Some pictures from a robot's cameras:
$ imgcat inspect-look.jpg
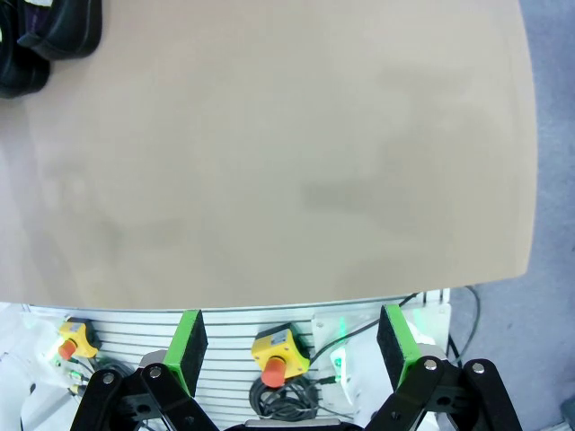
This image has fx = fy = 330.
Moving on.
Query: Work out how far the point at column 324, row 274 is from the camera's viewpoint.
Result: approx. 36.2 cm
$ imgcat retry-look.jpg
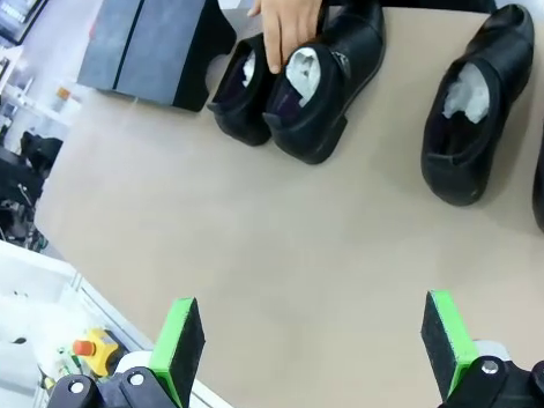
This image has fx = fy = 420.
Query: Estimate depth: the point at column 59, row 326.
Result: approx. 84.3 cm
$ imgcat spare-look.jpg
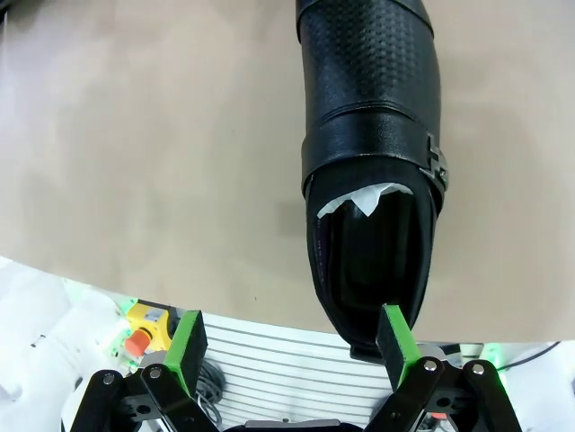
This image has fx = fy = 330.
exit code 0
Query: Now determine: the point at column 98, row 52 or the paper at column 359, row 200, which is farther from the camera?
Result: the point at column 98, row 52
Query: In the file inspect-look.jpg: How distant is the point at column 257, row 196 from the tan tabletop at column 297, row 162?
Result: approx. 5.6 cm
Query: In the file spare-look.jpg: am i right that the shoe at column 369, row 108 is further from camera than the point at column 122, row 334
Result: no
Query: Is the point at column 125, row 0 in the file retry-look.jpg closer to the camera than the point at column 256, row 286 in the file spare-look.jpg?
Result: no
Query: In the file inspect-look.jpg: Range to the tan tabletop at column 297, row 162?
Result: approx. 32.4 cm
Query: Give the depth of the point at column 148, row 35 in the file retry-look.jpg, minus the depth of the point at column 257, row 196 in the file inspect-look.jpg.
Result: 40.0 cm
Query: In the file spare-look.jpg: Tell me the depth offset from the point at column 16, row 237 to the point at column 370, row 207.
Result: approx. -26.2 cm
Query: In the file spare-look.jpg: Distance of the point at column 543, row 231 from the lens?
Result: approx. 20.5 cm
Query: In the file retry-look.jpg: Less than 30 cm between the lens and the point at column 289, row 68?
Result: no
